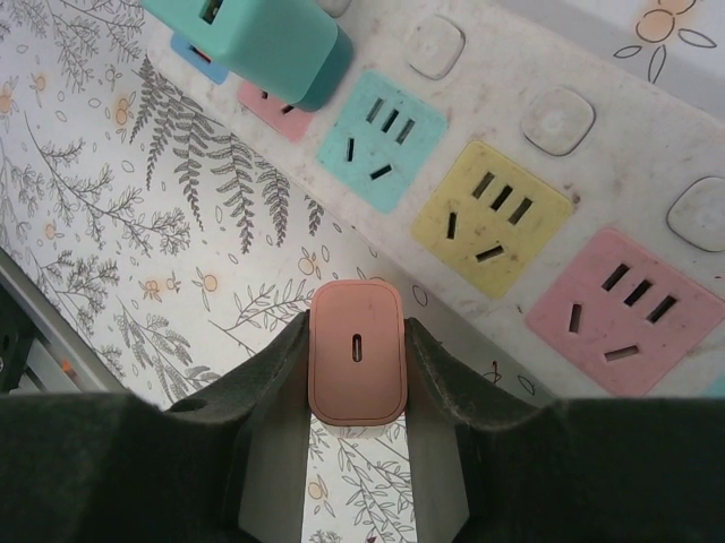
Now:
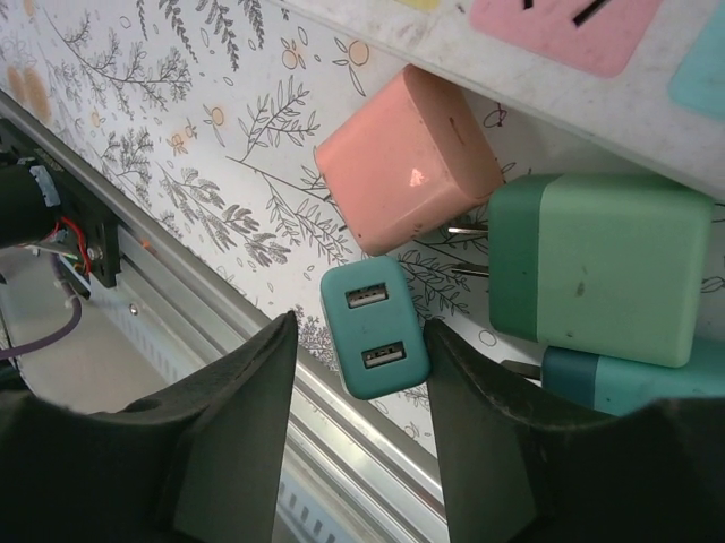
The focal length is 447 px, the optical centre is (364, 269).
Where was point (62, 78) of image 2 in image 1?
[20, 180]
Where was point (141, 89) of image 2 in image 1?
[123, 227]
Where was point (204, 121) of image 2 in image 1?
[192, 281]
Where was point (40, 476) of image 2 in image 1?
on the gripper
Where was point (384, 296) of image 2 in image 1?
moved
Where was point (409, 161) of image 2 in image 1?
hidden
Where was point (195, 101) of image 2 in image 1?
[188, 261]
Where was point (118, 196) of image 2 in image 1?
[48, 310]
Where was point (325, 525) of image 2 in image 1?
out of view
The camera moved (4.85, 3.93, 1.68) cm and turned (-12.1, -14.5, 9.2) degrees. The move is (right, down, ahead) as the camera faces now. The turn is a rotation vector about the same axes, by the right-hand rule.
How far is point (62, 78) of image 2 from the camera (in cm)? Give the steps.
Same point in image 1: (20, 180)
Lens distortion: small
Corrected for the turn = (20, 180) rotated by (12.1, 14.5, -9.2) degrees = (147, 141)
Parallax in x = 147 - 62 = 85 px
Pixels from centre = 147 - 364 = -217 px
Depth = (focal length * move right - pixels from centre * move ahead) / parallax = (447 * 4.85 - (-217) * 1.68) / 85 = (2167.95 - (-364.56)) / 85 = 2532.51 / 85 = 29.8 cm
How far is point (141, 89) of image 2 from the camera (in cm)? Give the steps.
Same point in image 1: (123, 227)
Lens distortion: small
Corrected for the turn = (123, 227) rotated by (12.1, 14.5, -9.2) degrees = (238, 166)
Parallax in x = 238 - 141 = 97 px
Pixels from centre = 238 - 364 = -126 px
Depth = (focal length * move right - pixels from centre * move ahead) / parallax = (447 * 4.85 - (-126) * 1.68) / 97 = (2167.95 - (-211.68)) / 97 = 2379.63 / 97 = 24.5 cm
